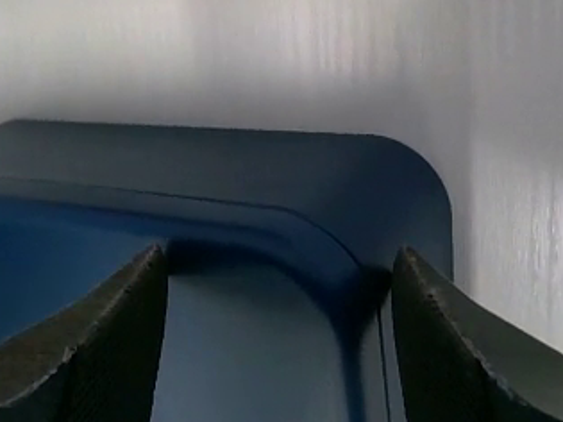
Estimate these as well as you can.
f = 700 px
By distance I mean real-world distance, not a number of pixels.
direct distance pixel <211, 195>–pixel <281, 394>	45 millimeters
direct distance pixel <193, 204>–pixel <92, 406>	69 millimeters
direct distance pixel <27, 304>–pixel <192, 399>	54 millimeters
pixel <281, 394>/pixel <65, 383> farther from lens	pixel <281, 394>
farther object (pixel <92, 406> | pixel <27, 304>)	pixel <27, 304>
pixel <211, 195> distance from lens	156 millimeters
